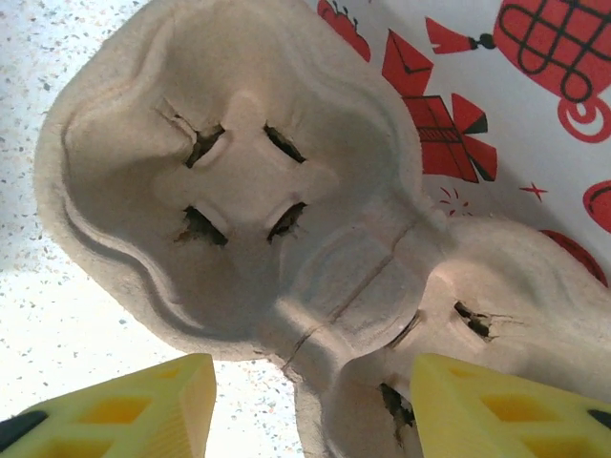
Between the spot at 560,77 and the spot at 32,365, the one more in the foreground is the spot at 560,77.
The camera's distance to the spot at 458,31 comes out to 11.8 centimeters.
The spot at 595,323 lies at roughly 11.6 centimeters from the camera.
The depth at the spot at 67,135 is 11.1 centimeters.
